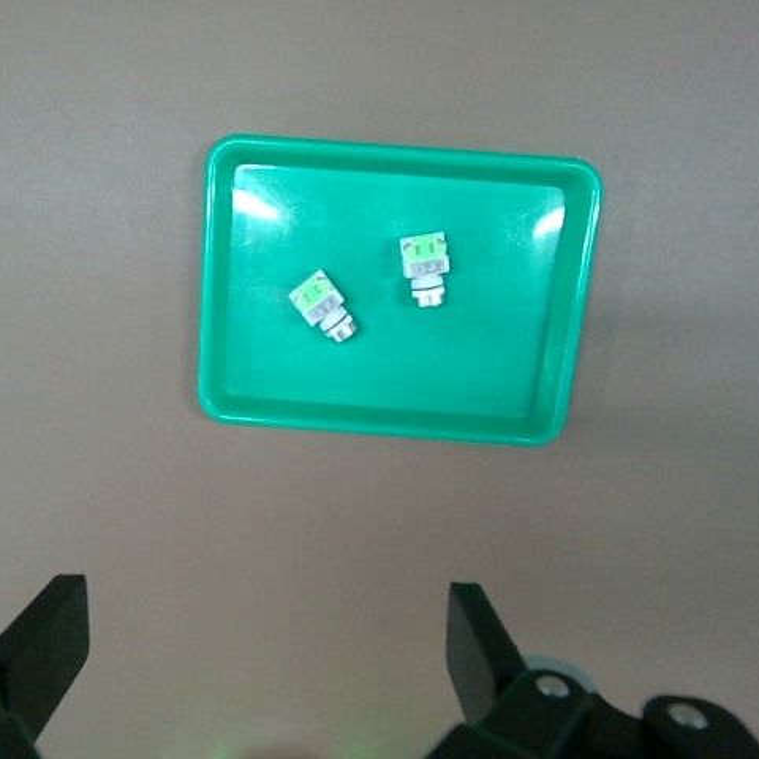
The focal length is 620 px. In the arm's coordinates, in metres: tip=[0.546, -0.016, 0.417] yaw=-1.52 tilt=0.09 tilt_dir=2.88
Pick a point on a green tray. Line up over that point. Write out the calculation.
Green tray: at (226, 315)
Where the gripper would land: (308, 375)
Offset right in the image ≈ -0.074 m
Offset up in the image ≈ 0.059 m
Image right, in the arm's axes = (cos(yaw), sin(yaw)) = (cos(-1.52), sin(-1.52)) = (0.051, -0.999)
Image up, in the arm's axes = (-sin(yaw), cos(yaw)) = (0.999, 0.051)
Move = offset right · image right + offset up · image up = -0.074 · (0.051, -0.999) + 0.059 · (0.999, 0.051) = (0.055, 0.077) m
New position = tip + move = (0.546, -0.016) + (0.055, 0.077) = (0.601, 0.061) m
Length of the move = √(0.055² + 0.077²) = 0.095 m
Lined up before the move (within 0.02 m)? 0.095 ≥ 0.02, so no
